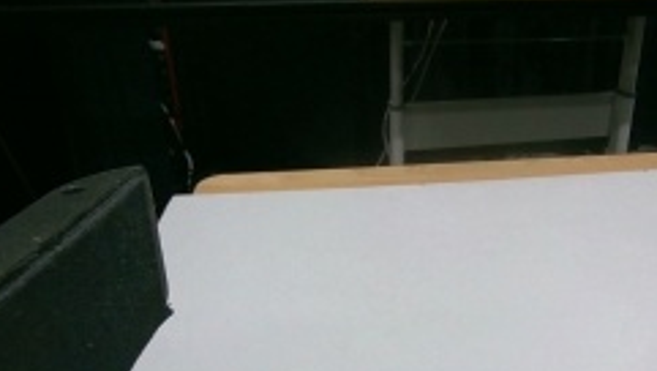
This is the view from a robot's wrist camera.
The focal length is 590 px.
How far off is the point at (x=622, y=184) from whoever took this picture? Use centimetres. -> The point at (x=622, y=184) has a depth from the camera of 47.6 cm.
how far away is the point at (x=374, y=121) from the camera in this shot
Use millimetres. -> Relative to the camera, the point at (x=374, y=121) sits at a depth of 2173 mm.
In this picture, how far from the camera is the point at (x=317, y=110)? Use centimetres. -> The point at (x=317, y=110) lies at roughly 218.3 cm from the camera.
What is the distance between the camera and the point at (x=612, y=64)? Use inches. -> The distance between the lens and the point at (x=612, y=64) is 83.6 in.
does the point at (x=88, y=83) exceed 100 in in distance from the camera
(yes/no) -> No.
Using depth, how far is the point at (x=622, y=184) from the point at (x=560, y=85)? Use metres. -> The direct distance between the point at (x=622, y=184) and the point at (x=560, y=85) works out to 1.853 m.
